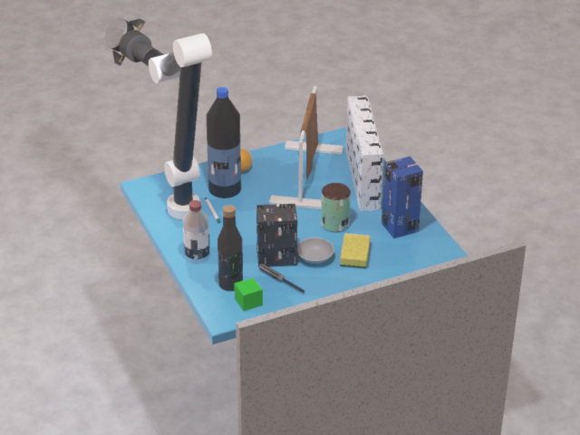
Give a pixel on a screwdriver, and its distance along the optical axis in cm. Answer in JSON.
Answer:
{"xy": [277, 275], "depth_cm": 354.8}

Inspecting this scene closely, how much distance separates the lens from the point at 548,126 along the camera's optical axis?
17.180 feet

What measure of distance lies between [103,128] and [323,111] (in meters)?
0.803

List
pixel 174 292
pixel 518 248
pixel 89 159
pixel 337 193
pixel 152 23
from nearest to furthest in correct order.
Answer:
pixel 518 248
pixel 337 193
pixel 174 292
pixel 89 159
pixel 152 23

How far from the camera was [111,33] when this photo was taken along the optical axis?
12.592ft

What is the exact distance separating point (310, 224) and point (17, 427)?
3.373ft

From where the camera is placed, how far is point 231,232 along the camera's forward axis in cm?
342.9

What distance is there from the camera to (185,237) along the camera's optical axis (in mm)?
3573

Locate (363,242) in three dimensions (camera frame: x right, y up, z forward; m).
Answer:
(0.186, -0.063, 3.633)

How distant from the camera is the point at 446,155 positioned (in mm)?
5086

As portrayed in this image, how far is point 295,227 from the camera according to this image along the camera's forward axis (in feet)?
11.577

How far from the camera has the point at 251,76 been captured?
5498 millimetres

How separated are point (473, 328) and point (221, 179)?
31.21 inches

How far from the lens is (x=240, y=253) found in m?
3.469

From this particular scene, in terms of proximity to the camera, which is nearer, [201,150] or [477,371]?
[477,371]

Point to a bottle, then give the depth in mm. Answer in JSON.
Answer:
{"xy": [224, 147], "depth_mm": 3728}

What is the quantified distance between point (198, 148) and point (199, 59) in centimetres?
174.6

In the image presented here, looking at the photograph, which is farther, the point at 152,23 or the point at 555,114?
the point at 152,23

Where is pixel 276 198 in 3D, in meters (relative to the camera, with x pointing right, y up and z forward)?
(-0.035, 0.049, 3.806)
